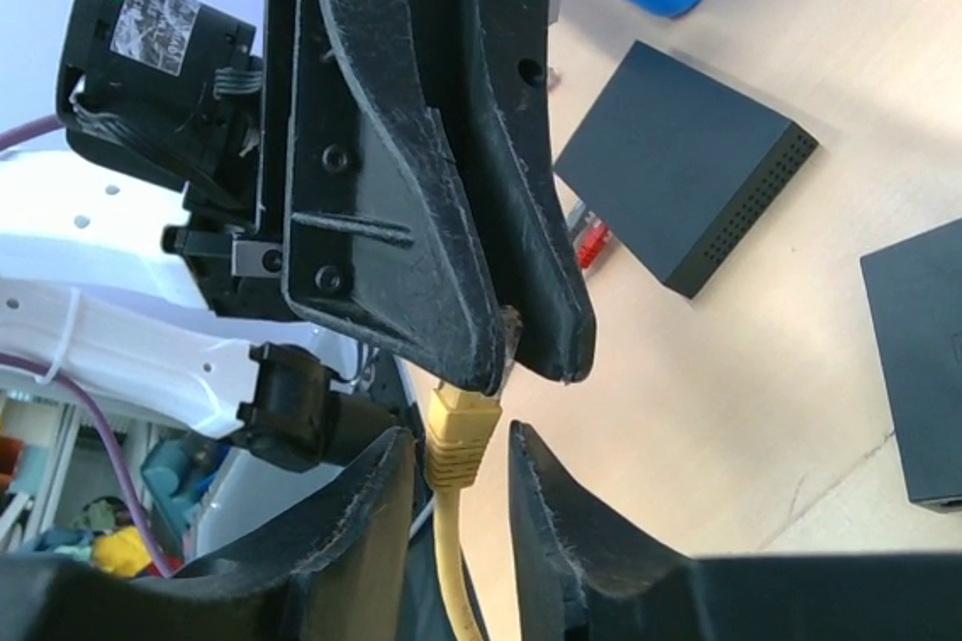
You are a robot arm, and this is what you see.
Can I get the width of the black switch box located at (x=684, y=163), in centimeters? 9.7 cm
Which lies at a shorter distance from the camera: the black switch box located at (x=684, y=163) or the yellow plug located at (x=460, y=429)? the yellow plug
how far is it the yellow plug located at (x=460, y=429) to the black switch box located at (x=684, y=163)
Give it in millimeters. 279 mm
